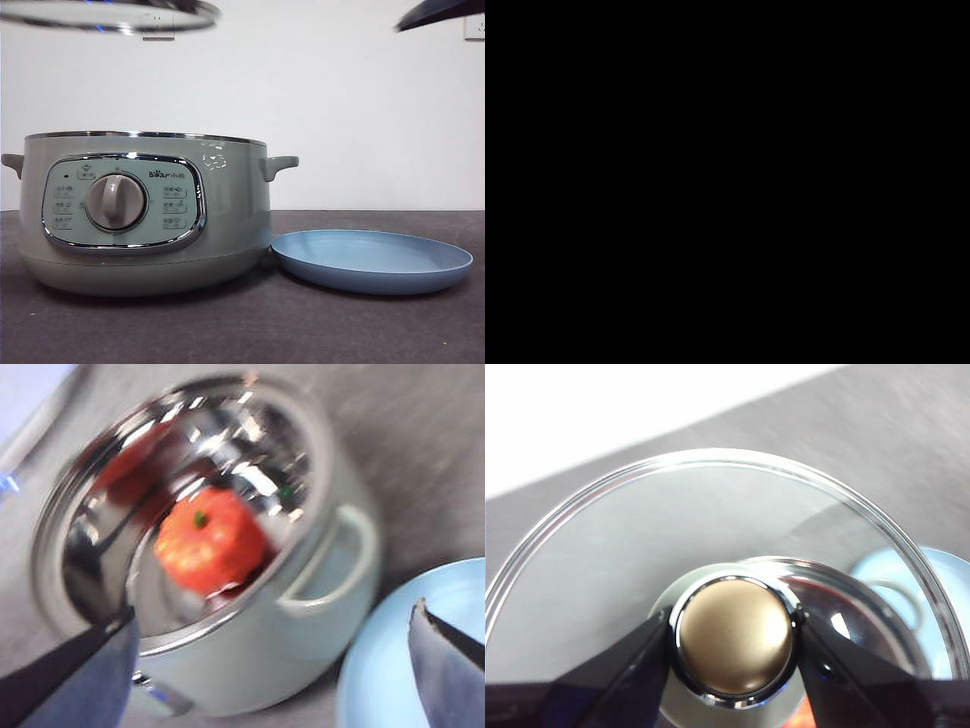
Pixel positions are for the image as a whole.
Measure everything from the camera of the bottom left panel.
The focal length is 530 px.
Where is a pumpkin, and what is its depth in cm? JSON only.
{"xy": [209, 541], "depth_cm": 37.0}
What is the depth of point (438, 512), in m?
0.427
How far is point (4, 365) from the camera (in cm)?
87.6
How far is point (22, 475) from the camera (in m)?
0.731
